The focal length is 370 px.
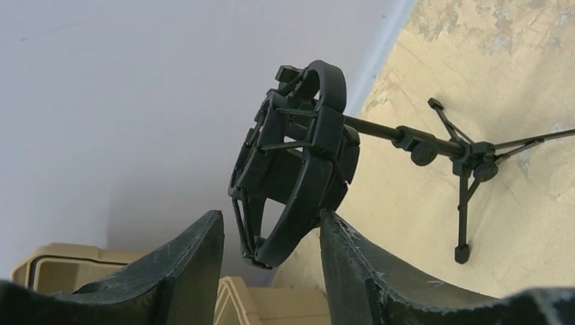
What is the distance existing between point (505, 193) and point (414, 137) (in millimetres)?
152

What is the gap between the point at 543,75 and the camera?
0.38m

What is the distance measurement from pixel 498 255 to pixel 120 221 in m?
0.48

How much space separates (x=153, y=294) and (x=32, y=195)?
1.590 ft

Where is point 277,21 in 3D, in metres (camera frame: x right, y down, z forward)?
(-0.013, -0.182, 0.486)

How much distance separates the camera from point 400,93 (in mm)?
526

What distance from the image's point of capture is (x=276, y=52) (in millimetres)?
508

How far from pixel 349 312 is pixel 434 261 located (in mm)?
386

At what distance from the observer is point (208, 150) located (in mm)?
537

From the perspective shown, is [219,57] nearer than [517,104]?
No

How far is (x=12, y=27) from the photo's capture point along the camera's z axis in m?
0.36

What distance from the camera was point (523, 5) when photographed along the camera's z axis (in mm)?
406

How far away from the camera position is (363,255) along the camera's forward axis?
9.9 cm

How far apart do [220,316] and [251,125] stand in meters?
0.28

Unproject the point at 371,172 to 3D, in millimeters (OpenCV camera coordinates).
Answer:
(121, 15, 548)

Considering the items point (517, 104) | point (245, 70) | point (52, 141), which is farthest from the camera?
point (245, 70)

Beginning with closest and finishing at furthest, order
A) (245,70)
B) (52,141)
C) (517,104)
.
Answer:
(517,104), (52,141), (245,70)

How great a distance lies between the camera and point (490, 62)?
1.399 ft

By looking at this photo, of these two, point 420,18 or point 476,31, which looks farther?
point 420,18

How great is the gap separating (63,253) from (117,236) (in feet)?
0.41

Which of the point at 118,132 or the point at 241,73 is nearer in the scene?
the point at 118,132

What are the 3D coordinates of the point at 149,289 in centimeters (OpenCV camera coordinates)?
(-2.7, 2.5, 7.1)

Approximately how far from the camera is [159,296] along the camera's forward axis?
0.245 ft
